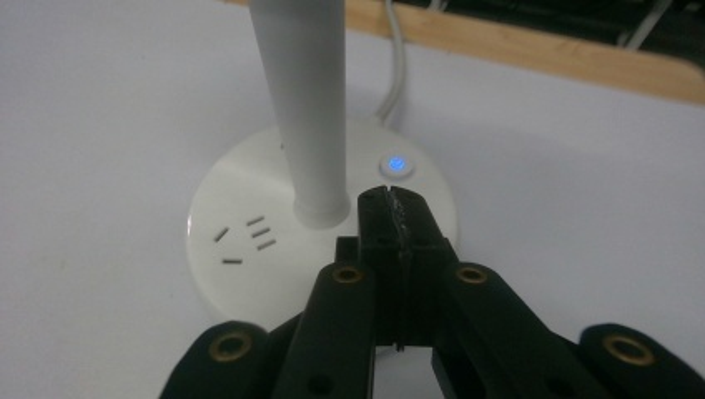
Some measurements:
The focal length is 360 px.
Give a pixel on a white stem, and its distance along the optical axis in cm.
<303, 100>, 10.1 centimeters
Tell me the distance between the camera and pixel <197, 301>. Tell me briefly.
Along the camera's viewing axis, pixel <197, 301> is 16.1 centimeters out.
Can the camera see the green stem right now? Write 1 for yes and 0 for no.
0
So which is further, pixel <516, 127> or pixel <468, 221>? Use a full sentence.
Between pixel <516, 127> and pixel <468, 221>, the one lying at greater depth is pixel <516, 127>.
